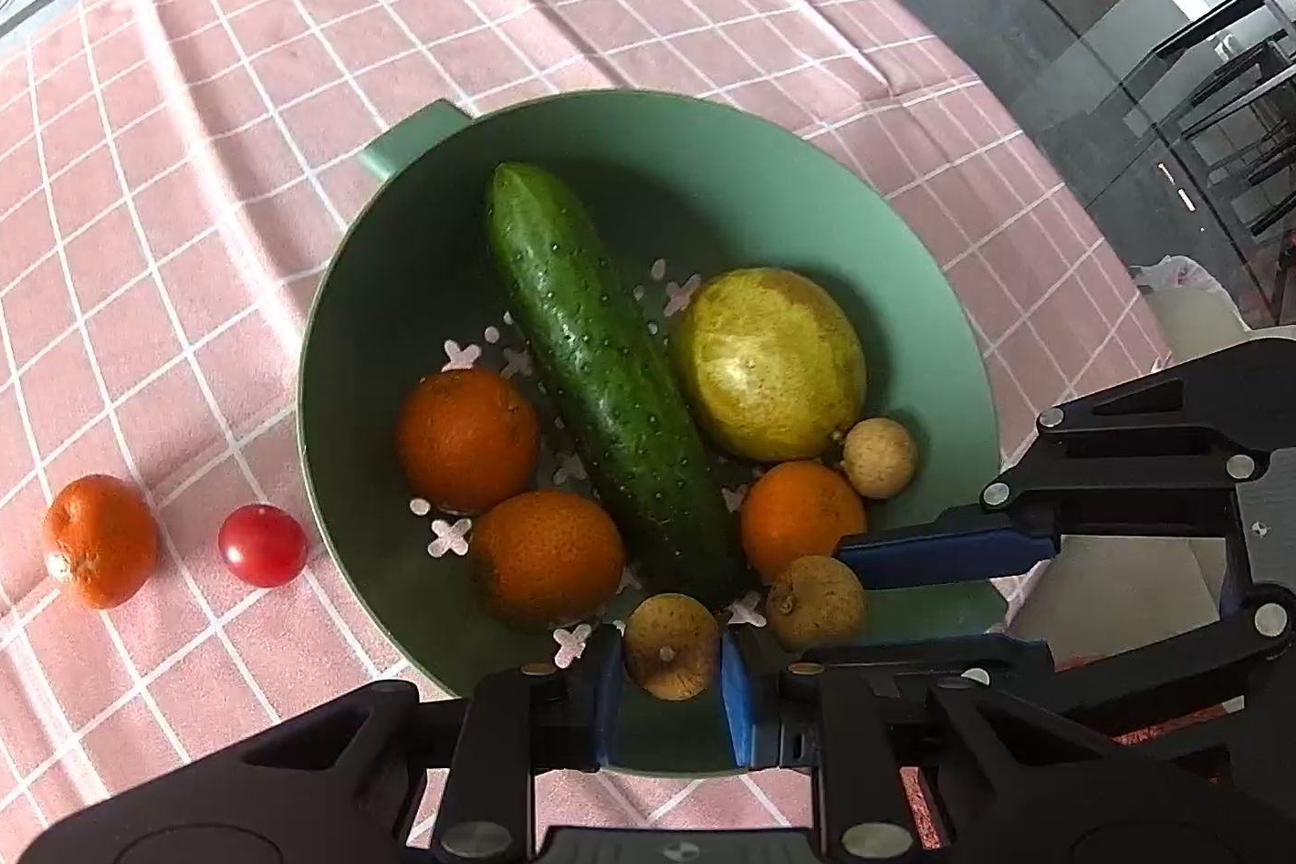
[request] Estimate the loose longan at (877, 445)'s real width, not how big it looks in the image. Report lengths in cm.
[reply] About 2.5 centimetres.
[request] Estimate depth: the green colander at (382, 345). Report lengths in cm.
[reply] About 17.3 centimetres.
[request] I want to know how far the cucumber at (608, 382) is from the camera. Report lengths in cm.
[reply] About 19.1 centimetres.
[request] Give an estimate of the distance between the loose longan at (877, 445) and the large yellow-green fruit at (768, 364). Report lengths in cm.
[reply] About 4.3 centimetres.
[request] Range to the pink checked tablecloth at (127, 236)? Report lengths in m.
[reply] About 0.195 metres.
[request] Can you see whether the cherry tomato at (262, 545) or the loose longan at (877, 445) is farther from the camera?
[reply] The loose longan.
